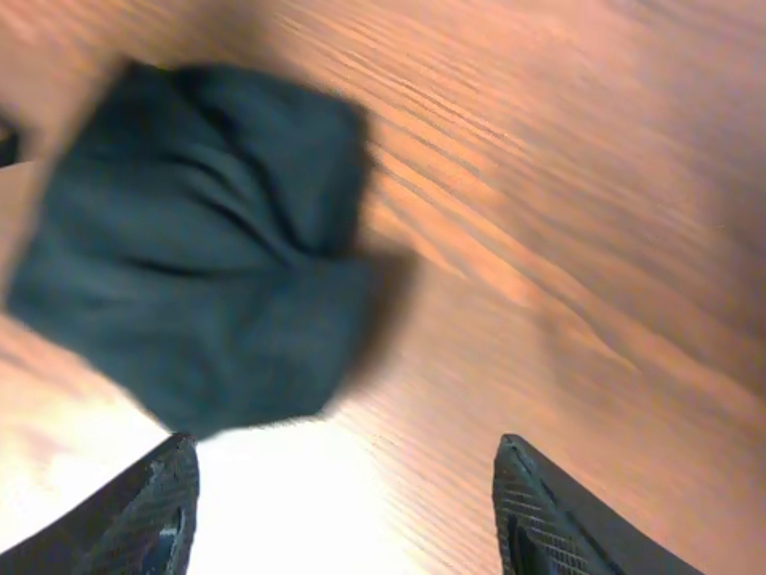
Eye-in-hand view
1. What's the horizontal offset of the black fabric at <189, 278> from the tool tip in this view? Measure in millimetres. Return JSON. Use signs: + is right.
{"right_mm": -82}
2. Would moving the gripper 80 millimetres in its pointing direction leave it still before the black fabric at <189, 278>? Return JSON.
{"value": true}
